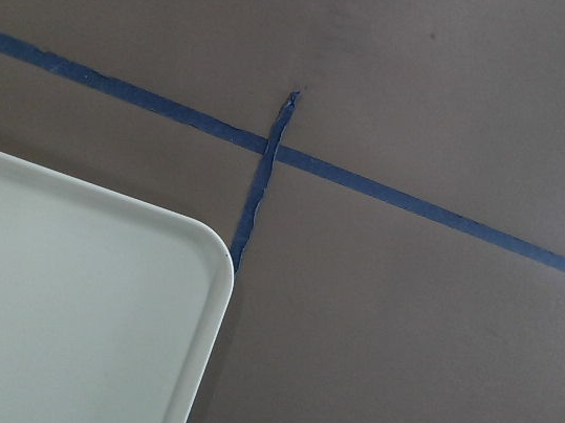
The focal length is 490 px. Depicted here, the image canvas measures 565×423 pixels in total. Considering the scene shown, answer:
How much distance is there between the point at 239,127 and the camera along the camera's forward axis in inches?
11.31

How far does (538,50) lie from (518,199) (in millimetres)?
107

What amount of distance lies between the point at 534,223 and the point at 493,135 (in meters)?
0.070

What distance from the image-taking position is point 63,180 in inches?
10.04

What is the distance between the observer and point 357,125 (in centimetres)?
30.7

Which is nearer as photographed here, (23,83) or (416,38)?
(23,83)

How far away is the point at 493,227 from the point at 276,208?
0.510ft

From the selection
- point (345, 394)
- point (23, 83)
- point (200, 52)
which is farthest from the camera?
point (345, 394)

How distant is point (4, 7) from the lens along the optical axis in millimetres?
254

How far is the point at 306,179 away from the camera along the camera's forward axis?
29.9 centimetres

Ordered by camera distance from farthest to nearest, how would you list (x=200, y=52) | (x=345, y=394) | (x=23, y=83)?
(x=345, y=394) > (x=200, y=52) > (x=23, y=83)

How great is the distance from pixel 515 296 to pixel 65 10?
0.335 metres

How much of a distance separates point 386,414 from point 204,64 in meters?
0.246

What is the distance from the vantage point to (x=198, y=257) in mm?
278

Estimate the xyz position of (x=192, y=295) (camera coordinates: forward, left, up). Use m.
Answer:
(0.278, 0.051, -0.048)

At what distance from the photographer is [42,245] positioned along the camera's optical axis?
258 millimetres

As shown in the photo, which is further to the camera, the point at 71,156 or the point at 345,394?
the point at 345,394

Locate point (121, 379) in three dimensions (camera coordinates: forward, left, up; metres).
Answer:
(0.268, 0.089, -0.092)

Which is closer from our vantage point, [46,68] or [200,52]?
[46,68]

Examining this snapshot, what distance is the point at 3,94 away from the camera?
0.835ft

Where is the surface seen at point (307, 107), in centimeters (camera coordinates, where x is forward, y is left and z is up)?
(29.8, -1.5, 6.4)

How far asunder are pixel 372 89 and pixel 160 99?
0.430ft

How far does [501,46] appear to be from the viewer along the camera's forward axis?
33.6 centimetres
